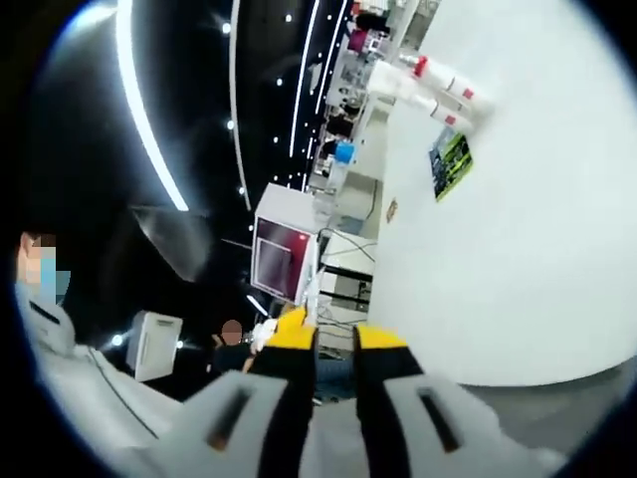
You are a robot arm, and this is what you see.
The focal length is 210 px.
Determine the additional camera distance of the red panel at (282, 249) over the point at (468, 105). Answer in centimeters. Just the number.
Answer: 56.8
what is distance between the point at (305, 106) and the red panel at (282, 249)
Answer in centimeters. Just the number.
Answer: 558.1
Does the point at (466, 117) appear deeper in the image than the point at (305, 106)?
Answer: No
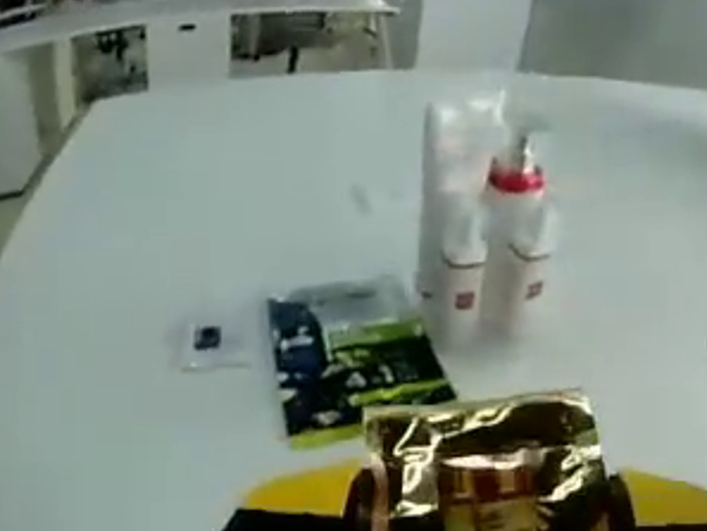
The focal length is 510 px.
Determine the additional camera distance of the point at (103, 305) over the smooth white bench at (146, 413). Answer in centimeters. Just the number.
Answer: 9.2
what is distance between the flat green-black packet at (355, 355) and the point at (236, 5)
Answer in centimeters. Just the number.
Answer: 227.1
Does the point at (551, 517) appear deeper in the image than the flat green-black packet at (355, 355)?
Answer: No
